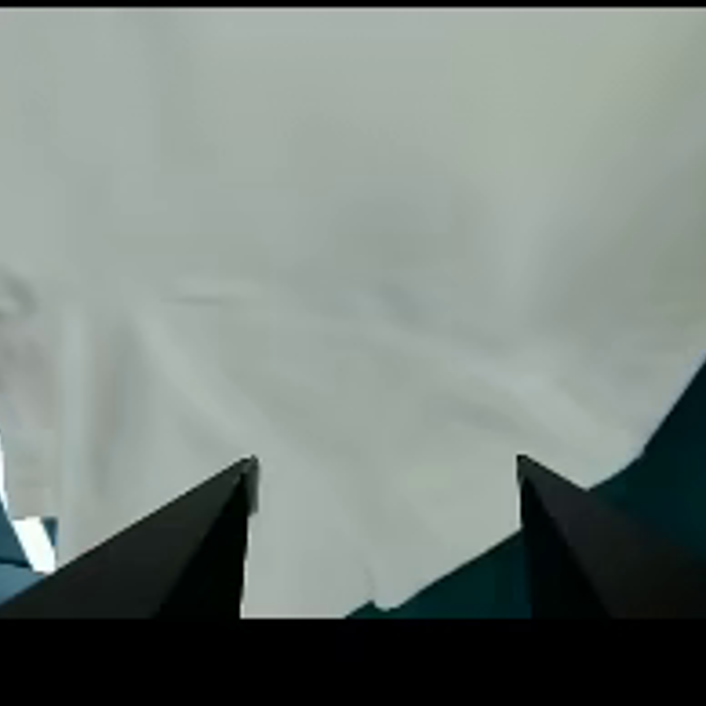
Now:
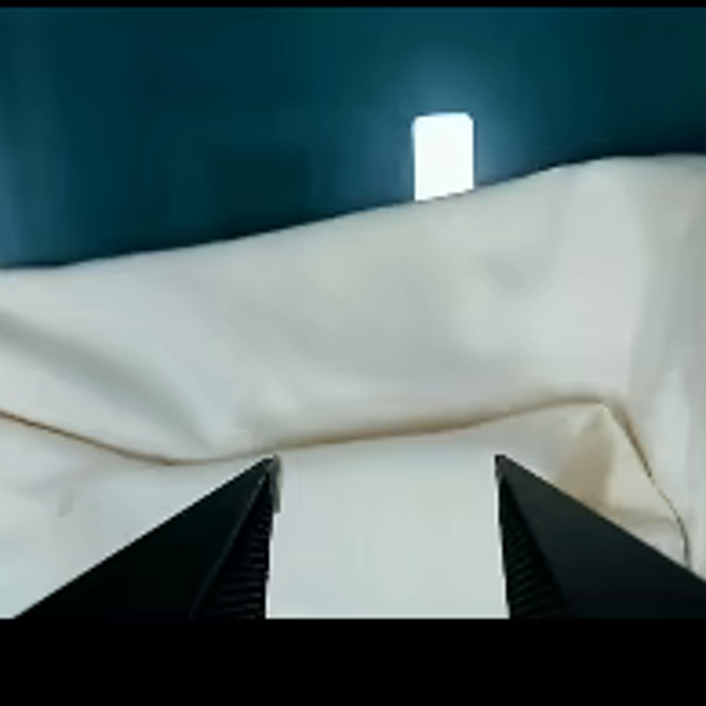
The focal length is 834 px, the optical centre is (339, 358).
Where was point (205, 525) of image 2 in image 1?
on the gripper
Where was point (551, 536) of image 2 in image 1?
on the gripper
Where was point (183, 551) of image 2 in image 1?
on the gripper
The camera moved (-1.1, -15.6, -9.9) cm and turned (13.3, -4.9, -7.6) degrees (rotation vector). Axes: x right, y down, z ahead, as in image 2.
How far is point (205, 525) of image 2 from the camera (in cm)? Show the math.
Match in image 1: it moves with the camera, so can't triangulate
Estimated depth: about 13.3 cm
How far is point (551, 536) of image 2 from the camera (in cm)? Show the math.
Match in image 1: it moves with the camera, so can't triangulate
Estimated depth: about 13.7 cm
